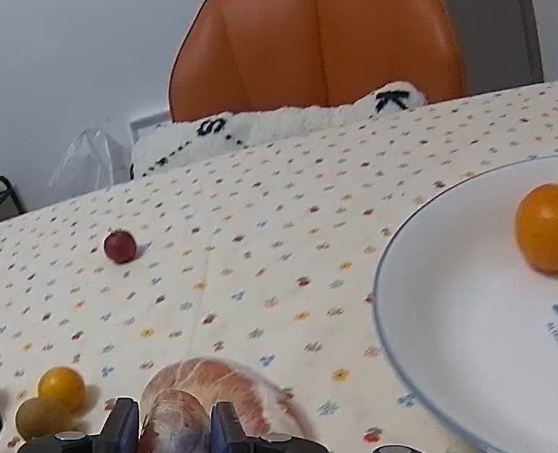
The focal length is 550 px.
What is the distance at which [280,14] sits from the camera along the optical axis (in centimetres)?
80.9

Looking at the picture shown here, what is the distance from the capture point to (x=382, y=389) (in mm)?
221

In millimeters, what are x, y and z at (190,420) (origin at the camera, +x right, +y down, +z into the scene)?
(-20, 46, 124)

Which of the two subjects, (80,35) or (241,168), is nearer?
(241,168)

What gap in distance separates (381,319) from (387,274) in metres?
0.031

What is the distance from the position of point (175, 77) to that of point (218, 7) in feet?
0.447

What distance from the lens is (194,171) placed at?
0.513 meters

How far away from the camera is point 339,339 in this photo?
255 mm

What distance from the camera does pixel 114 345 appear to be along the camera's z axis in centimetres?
29.6

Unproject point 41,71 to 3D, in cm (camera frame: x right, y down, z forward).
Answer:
(-75.6, -52.5, 164.9)

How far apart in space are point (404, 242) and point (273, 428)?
101 millimetres

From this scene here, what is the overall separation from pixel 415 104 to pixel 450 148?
0.266m

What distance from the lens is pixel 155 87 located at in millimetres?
1692

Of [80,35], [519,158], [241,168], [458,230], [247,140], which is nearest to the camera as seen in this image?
[458,230]

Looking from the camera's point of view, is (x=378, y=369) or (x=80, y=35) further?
(x=80, y=35)

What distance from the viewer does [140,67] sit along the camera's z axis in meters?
1.660

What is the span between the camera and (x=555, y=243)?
232 mm

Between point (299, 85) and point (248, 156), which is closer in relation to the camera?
point (248, 156)

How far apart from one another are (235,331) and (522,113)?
1.018 ft

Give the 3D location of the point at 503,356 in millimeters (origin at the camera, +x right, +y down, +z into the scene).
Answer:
(94, 50, 211)

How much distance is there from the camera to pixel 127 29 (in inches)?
63.15

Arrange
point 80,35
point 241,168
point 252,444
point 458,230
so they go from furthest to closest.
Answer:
point 80,35 → point 241,168 → point 458,230 → point 252,444

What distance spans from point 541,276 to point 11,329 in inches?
12.85
